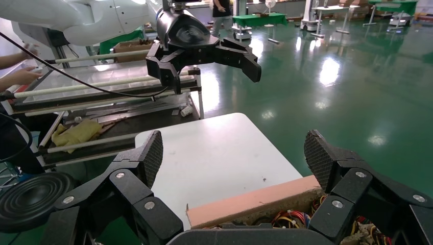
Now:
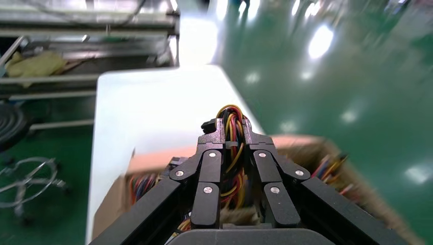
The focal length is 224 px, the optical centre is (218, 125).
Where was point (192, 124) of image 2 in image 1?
[231, 171]
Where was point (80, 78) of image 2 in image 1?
[116, 139]
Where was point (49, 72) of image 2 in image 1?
[89, 137]
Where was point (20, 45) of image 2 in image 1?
[62, 117]
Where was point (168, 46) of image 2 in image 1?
[189, 98]
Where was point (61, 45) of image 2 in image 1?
[95, 112]
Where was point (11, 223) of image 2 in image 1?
out of view
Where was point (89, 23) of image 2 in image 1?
[122, 90]
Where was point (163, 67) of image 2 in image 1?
[189, 119]
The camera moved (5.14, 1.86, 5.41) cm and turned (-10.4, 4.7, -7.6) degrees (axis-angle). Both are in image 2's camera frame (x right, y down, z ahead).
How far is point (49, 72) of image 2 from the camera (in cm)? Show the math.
In image 1: (89, 137)
Lens distortion: small
Without the rotation = (89, 137) rotated by (10.4, -4.7, 7.6) degrees = (63, 76)
Disparity in x = 63 - 49 = 14 px
Pixels from centre = 63 - 218 = -155 px
Depth = (focal length * move right - pixels from centre * move ahead) / disparity = (224 * 5.14 - (-155) * 5.41) / 14 = (1151.36 - (-838.55)) / 14 = 1989.91 / 14 = 142.1 cm
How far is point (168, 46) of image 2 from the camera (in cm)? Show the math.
In image 1: (189, 98)
Lens distortion: small
Without the rotation = (189, 98) rotated by (10.4, -4.7, 7.6) degrees = (175, 50)
Disparity in x = 175 - 168 = 7 px, too small to triangulate
Estimated depth: about 188.8 cm
